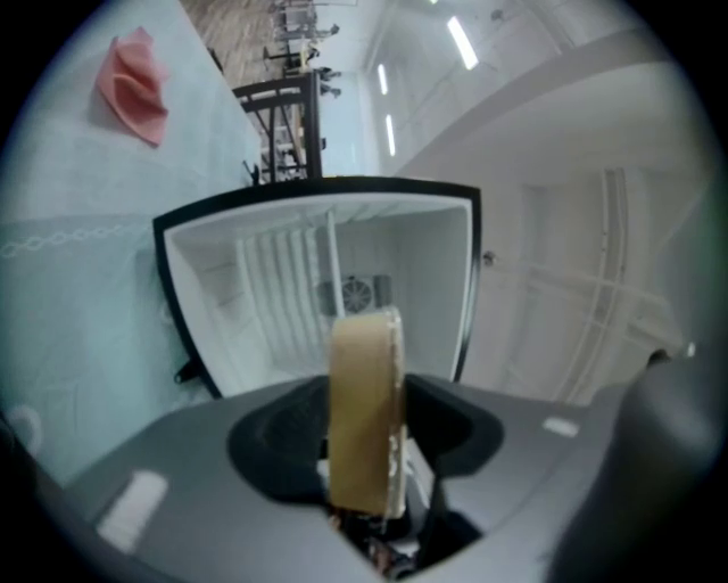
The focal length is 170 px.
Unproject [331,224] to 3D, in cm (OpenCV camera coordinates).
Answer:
(-4.4, -8.5, 21.0)

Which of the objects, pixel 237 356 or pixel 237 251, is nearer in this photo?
pixel 237 356

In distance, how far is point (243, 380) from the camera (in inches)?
10.22

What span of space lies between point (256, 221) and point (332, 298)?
24.9 cm

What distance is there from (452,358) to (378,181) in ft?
1.022

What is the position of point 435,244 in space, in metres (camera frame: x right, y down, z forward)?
(0.122, -0.083, 0.284)

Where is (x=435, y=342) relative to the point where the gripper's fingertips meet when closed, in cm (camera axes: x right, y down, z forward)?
(13.7, 5.3, 22.6)

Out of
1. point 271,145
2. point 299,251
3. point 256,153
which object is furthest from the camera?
point 271,145

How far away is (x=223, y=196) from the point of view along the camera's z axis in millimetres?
140

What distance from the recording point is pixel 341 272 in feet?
1.323

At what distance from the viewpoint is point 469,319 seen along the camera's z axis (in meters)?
0.261

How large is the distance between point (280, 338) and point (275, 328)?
0.100 ft

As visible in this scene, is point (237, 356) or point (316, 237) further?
point (316, 237)

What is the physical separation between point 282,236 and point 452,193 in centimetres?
33.0

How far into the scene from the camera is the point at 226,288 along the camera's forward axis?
0.260 m

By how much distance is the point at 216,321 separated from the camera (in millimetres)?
221

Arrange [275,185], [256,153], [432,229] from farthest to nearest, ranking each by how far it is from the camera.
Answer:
[256,153]
[432,229]
[275,185]

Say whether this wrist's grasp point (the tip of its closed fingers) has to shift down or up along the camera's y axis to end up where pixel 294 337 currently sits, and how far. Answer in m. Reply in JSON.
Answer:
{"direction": "down", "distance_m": 0.066}

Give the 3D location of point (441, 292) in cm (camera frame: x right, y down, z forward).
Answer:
(13.8, 0.2, 29.4)

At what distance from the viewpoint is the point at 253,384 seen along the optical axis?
0.942ft

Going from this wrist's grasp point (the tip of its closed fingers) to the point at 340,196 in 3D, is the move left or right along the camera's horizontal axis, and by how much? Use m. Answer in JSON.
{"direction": "left", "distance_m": 0.035}

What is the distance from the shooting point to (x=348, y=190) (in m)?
0.171

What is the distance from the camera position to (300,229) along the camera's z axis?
1.136ft

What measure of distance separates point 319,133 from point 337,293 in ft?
2.960

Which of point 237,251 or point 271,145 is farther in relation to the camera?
point 271,145

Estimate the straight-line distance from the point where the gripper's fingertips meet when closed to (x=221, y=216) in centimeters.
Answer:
21.7

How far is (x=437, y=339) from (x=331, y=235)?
280 millimetres
